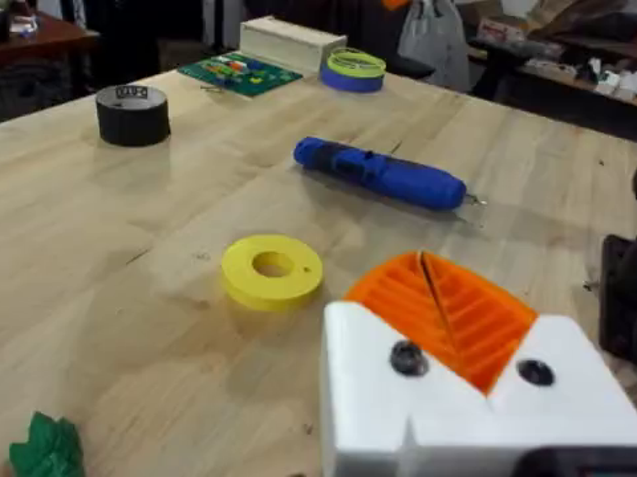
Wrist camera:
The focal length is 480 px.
farther of the spot at pixel 366,431 and the spot at pixel 635,149:
The spot at pixel 635,149
the spot at pixel 473,432 distance from lens:
3.4 inches
the spot at pixel 372,105 depth:
32.8 inches
depth of the spot at pixel 260,25:
37.9 inches
the spot at pixel 629,163 distance to camera:
30.6 inches
measured depth of the spot at pixel 398,227:
20.9 inches
